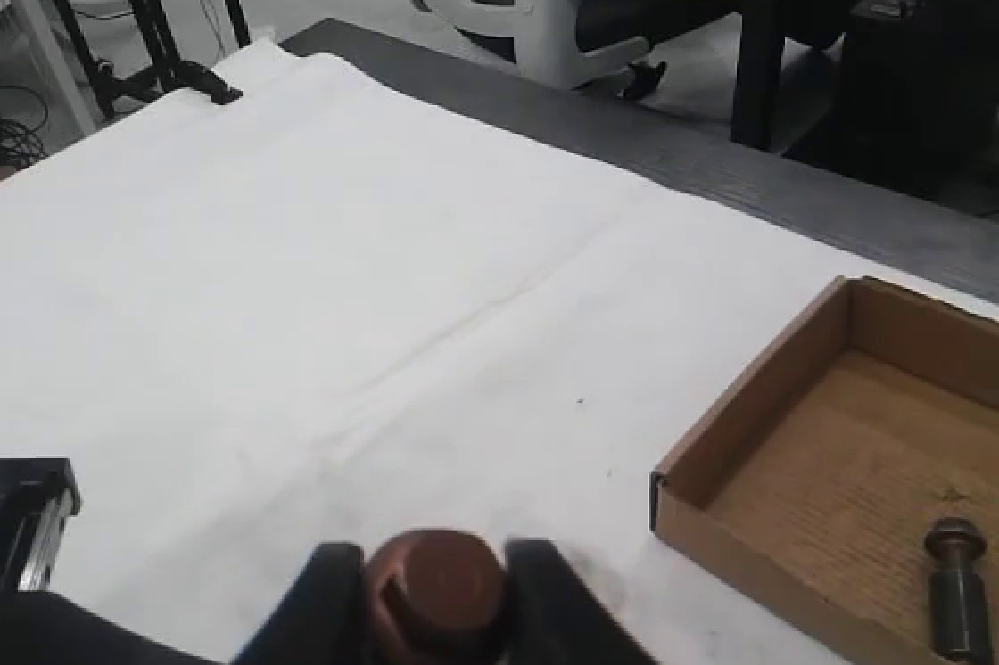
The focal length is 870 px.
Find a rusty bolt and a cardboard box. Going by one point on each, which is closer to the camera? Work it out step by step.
Rusty bolt: at (434, 582), depth ~ 10.7 cm
Cardboard box: at (853, 437), depth ~ 39.1 cm
Compare the depths: 10.7 < 39.1
Closer to the camera: rusty bolt
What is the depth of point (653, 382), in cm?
43.2
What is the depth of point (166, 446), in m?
0.447
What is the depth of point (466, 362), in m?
0.459
